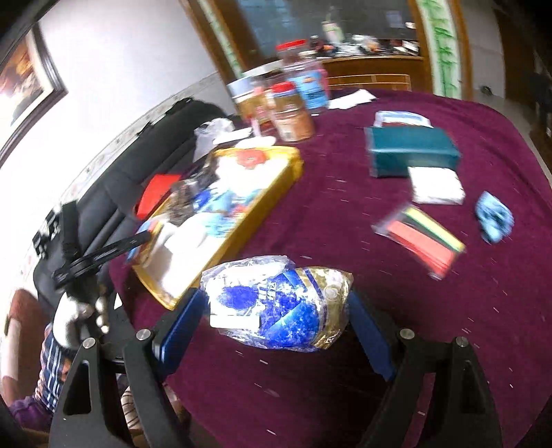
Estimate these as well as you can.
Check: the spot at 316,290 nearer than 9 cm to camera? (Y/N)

N

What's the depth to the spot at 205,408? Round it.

~16 cm

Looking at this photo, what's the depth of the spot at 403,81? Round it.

~78 cm

